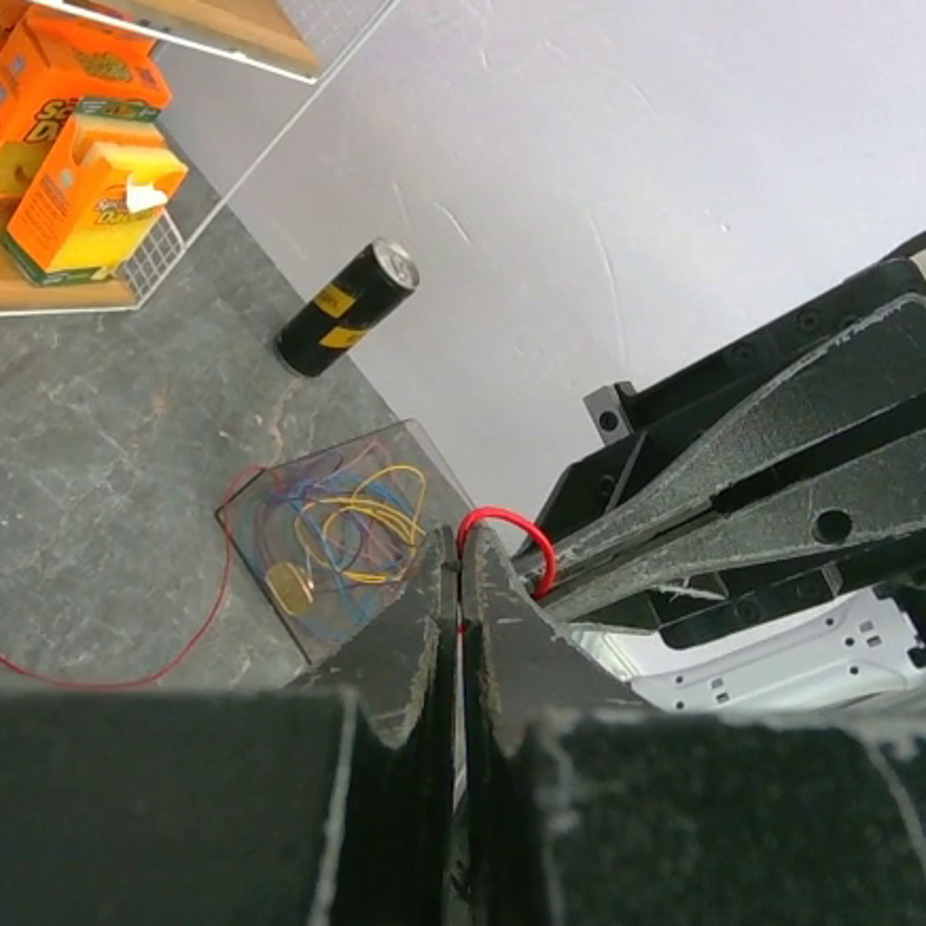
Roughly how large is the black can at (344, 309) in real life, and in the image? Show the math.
Physical size ≈ 15.1 cm
Edge pixels: (287, 363), (406, 254)
Apparent size = √((406 − 287)² + (363 − 254)²) = 161 px
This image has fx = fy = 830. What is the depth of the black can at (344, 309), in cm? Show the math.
Depth = focal length × physical size ÷ apparent size = 830 × 15.1 ÷ 161 = 77.8 cm
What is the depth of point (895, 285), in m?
0.195
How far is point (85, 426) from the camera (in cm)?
56.9
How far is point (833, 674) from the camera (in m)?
0.529
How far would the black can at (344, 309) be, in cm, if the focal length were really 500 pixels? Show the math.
Depth = focal length × physical size ÷ apparent size = 500 × 15.1 ÷ 161 = 46.9 cm
